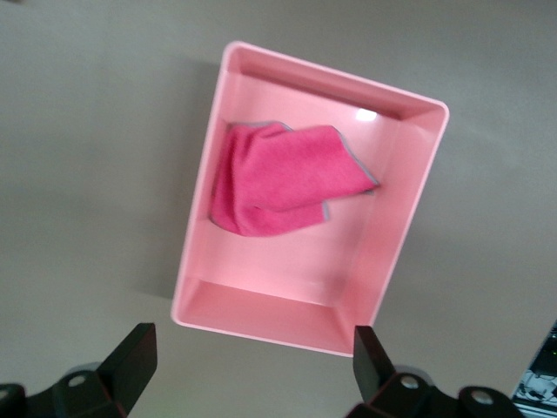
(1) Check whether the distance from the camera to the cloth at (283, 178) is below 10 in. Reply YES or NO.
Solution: NO
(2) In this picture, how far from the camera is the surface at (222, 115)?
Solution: Around 14.8 in.
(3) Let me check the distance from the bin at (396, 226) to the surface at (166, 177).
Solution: Roughly 12.0 in in a straight line.
